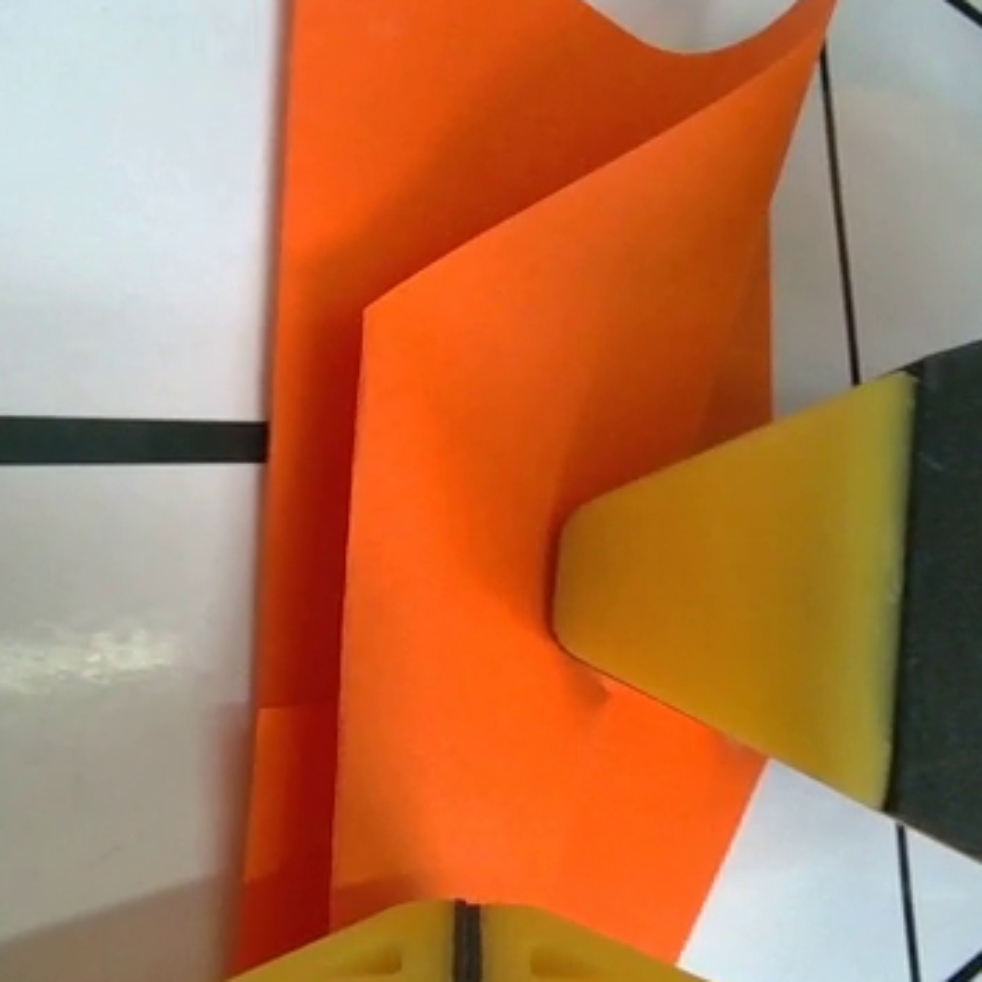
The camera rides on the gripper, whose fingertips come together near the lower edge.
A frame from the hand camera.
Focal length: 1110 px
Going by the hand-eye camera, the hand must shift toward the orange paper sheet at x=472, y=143 up.
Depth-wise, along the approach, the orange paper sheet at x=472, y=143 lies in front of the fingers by 0.067 m.
